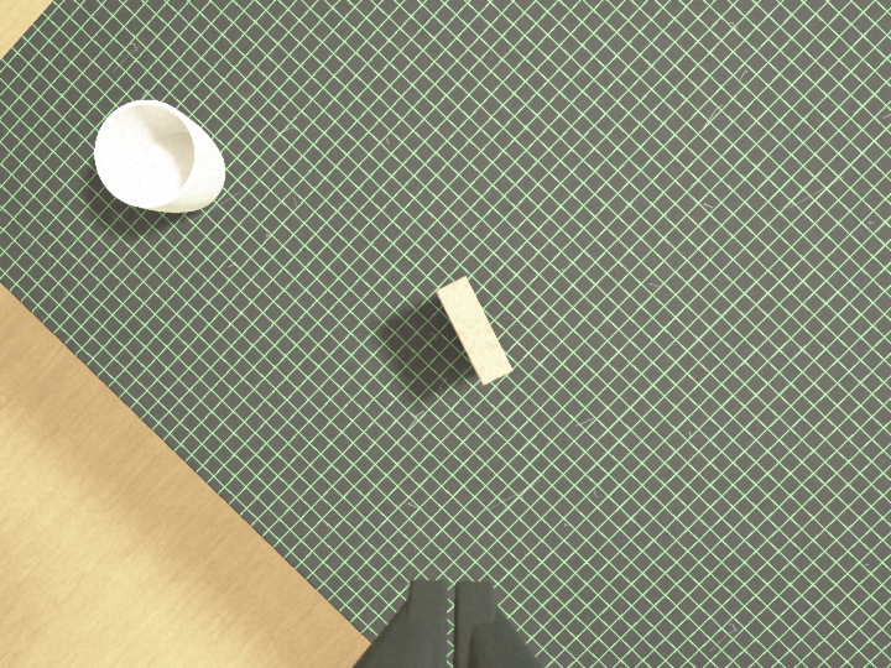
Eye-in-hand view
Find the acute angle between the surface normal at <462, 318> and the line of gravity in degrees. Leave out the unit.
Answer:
0
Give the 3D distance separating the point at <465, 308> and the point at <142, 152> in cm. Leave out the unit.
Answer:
23
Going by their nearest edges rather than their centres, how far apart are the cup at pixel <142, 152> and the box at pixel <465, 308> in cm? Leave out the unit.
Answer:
15
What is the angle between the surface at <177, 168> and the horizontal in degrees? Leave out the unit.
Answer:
0
